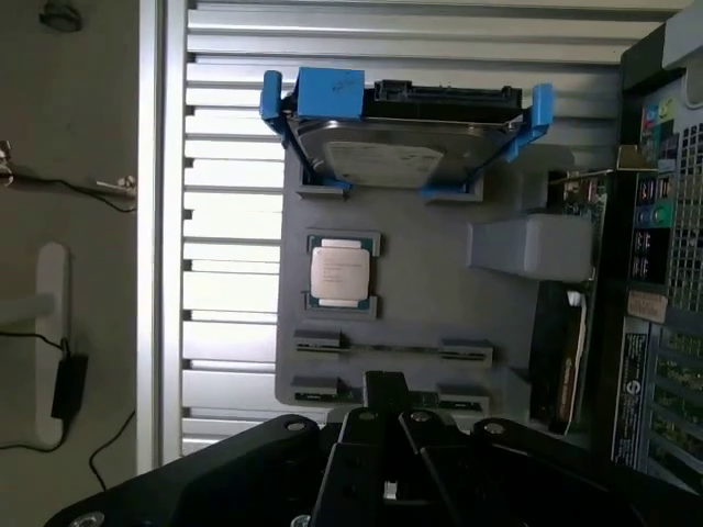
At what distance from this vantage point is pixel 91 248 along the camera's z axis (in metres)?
1.281

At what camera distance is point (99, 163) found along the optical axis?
1236 millimetres

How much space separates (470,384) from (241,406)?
0.183m

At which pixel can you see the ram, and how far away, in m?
(390, 347), 0.331 m

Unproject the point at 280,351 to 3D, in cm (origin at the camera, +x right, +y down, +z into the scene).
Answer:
(-5.5, 6.5, 33.8)

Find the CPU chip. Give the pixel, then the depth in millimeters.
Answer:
(342, 273), 317 millimeters

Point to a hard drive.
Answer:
(401, 144)

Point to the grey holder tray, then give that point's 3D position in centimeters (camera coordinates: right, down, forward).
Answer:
[439, 276], at (6.8, 0.6, 32.8)

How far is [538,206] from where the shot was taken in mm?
293

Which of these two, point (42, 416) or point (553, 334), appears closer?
point (553, 334)

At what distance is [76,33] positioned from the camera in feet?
4.000

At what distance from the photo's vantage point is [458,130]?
0.181m

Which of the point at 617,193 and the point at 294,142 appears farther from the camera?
the point at 617,193

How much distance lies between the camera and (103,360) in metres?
1.301

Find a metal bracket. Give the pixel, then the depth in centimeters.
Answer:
(560, 351), 26.0 centimeters

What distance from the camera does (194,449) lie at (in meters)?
0.354

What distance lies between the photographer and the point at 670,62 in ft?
0.845

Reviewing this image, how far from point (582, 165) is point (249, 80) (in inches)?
10.41

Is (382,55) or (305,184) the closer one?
(305,184)

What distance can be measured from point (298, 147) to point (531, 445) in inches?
7.14

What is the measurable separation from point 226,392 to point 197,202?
155 mm

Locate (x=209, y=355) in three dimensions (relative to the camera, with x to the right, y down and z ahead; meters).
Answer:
(-0.114, 0.070, 0.349)
